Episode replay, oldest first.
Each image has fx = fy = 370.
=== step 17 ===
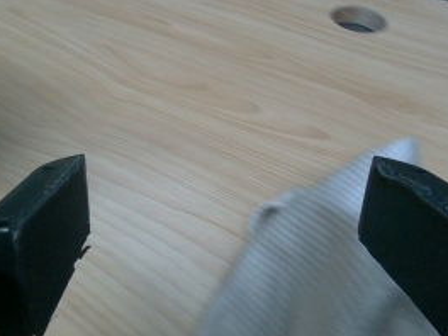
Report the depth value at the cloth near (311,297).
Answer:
I'd estimate 0.154 m.
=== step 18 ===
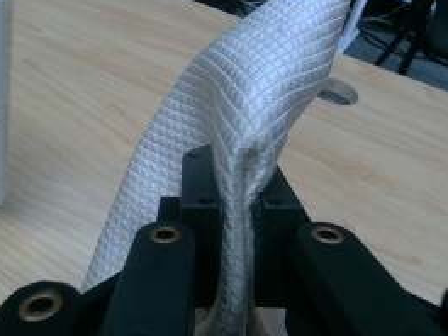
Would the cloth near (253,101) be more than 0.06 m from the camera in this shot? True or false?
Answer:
True
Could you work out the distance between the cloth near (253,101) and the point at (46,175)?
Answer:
Roughly 0.227 m.
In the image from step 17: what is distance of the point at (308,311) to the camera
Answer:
0.152 m from the camera.
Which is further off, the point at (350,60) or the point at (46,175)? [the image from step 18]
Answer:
The more distant is the point at (350,60).
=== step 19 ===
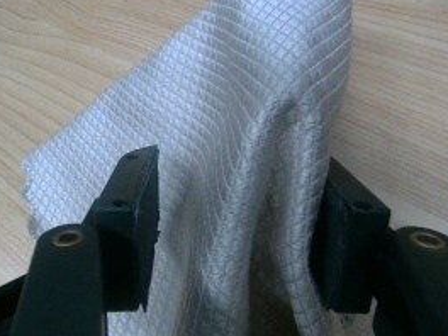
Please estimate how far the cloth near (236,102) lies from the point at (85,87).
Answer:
Around 0.103 m.
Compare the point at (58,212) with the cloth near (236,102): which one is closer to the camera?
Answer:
The cloth near (236,102), it seems.
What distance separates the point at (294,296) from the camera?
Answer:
About 0.080 m from the camera.
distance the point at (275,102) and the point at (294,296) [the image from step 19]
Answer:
Just about 0.041 m.
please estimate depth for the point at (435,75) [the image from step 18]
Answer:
The point at (435,75) sits about 1.643 m away.
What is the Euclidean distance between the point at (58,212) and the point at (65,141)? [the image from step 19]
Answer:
The distance is about 0.027 m.
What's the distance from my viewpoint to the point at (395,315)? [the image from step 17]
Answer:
Around 0.145 m.
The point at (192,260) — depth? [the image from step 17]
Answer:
Looks like 0.182 m.
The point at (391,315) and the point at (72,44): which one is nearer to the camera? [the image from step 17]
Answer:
That would be the point at (391,315).
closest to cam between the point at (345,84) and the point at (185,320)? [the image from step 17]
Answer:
The point at (185,320), by the look of it.
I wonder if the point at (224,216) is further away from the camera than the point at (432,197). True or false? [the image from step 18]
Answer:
False
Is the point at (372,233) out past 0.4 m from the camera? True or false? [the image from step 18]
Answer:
False
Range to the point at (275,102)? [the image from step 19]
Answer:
That's 0.080 m.
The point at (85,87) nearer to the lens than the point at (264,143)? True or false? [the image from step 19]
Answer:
False
